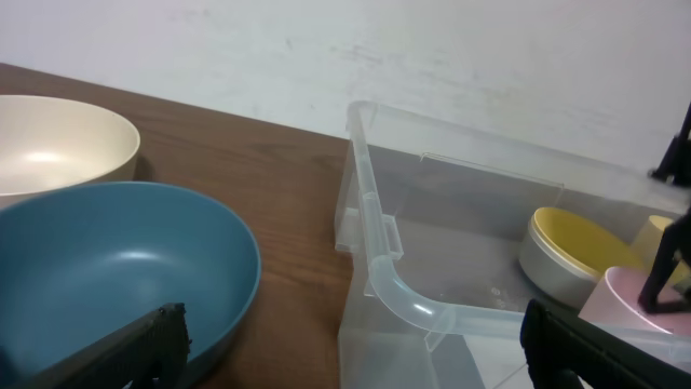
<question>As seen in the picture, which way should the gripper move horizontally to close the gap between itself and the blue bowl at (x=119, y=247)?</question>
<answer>Left</answer>
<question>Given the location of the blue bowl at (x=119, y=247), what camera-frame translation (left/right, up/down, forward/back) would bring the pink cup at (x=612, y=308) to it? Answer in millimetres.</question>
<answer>388 mm to the left; 46 mm up; 5 mm forward</answer>
